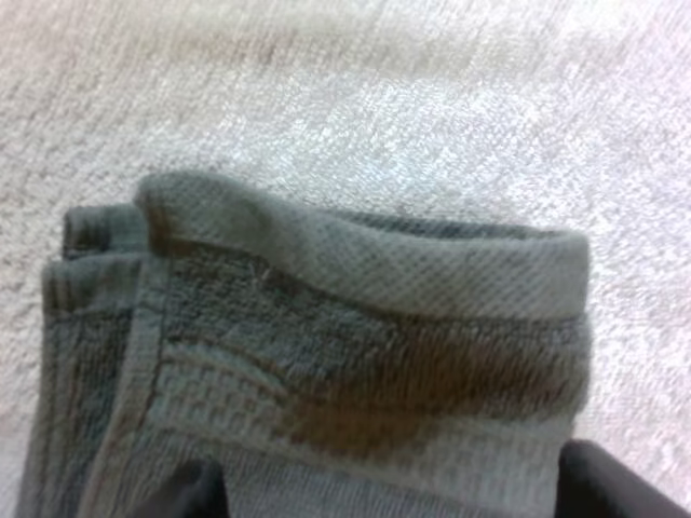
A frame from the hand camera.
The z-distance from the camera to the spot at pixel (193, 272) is 12 centimetres.
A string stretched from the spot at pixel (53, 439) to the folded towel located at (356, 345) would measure 6 centimetres.
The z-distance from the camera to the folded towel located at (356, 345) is 12 centimetres.
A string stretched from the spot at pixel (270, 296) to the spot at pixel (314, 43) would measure 9 centimetres.
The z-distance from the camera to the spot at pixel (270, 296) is 12 centimetres.
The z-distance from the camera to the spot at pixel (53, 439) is 12 centimetres.
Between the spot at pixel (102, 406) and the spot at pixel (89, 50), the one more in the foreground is the spot at pixel (102, 406).
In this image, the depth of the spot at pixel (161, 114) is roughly 17 centimetres.
